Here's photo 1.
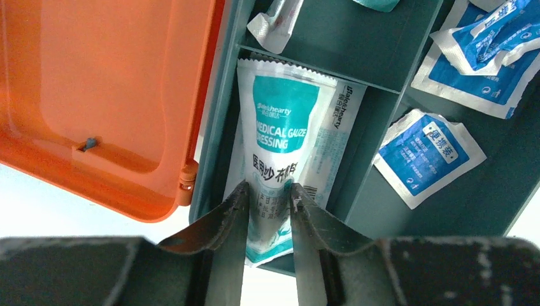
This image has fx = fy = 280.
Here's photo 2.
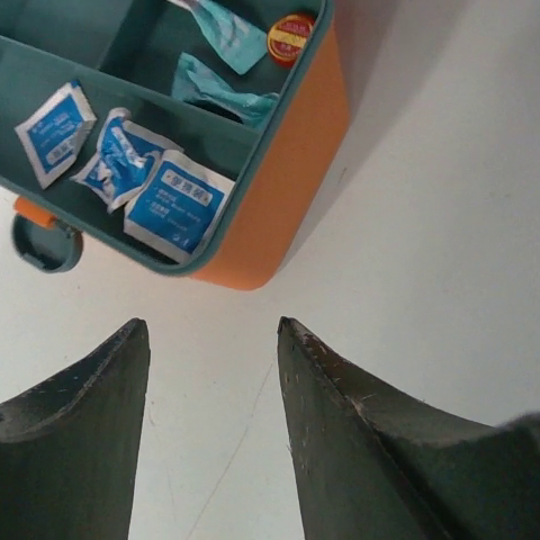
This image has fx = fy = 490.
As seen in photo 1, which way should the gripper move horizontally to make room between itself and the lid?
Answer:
right
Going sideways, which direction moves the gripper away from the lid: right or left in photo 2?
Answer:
right
